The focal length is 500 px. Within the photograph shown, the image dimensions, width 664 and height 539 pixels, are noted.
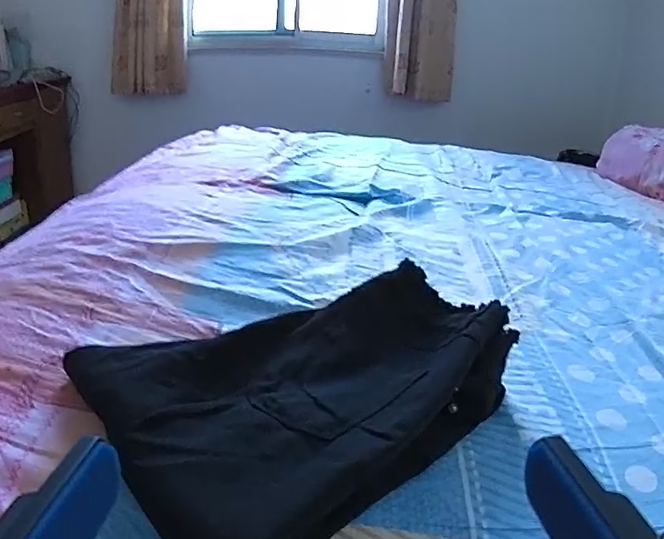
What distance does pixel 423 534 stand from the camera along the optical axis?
259 millimetres

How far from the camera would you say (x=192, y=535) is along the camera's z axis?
21.3cm

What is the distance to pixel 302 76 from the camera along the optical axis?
2193 mm

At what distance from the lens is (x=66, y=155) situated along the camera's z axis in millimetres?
2188

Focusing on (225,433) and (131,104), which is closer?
(225,433)

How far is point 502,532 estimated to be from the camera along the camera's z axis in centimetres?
26.0

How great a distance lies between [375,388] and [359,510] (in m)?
0.095

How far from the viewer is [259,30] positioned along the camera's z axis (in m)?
2.178

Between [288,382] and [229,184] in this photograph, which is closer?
[288,382]

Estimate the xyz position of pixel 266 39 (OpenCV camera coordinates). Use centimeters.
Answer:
(-30.1, -109.8, 214.1)

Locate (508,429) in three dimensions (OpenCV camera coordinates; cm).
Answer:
(13.7, 12.2, 34.9)

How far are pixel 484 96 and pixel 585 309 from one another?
1947 mm

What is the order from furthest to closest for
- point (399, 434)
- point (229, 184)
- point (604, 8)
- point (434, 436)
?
1. point (604, 8)
2. point (229, 184)
3. point (434, 436)
4. point (399, 434)

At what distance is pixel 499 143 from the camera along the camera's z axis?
2302 mm

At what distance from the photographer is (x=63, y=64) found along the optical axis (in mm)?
2076

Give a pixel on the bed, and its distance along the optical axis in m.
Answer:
(616, 377), 0.418 m

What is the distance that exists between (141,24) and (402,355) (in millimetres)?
2185

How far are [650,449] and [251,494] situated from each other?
32.1cm
